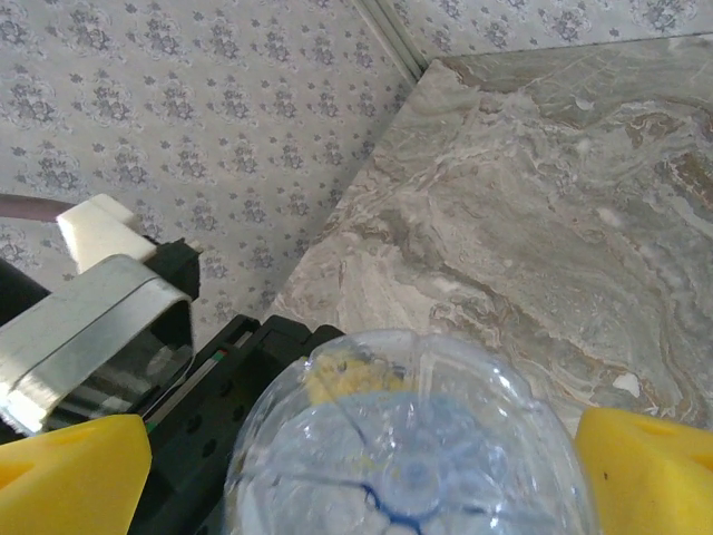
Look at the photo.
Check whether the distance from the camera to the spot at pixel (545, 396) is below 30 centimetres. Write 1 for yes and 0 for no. 0
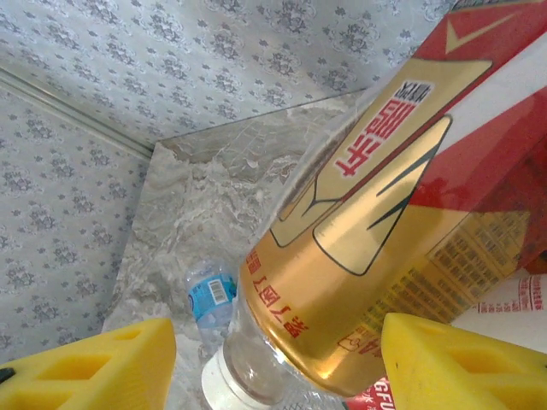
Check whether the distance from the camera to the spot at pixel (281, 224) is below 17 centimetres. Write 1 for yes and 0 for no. 1
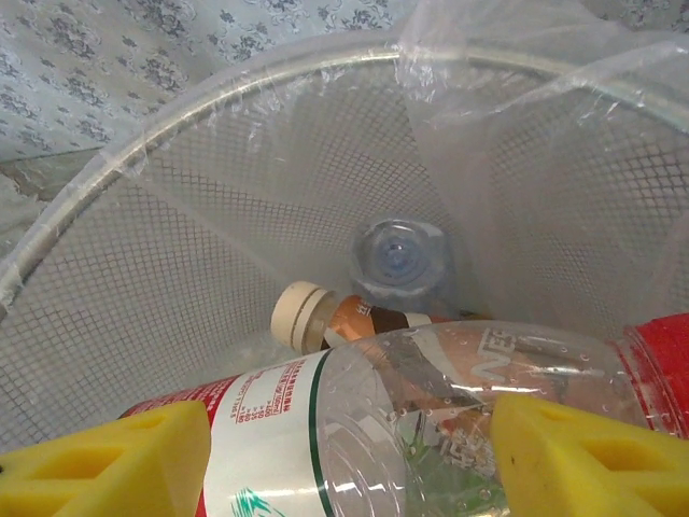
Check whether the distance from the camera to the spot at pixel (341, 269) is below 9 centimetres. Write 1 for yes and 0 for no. 0
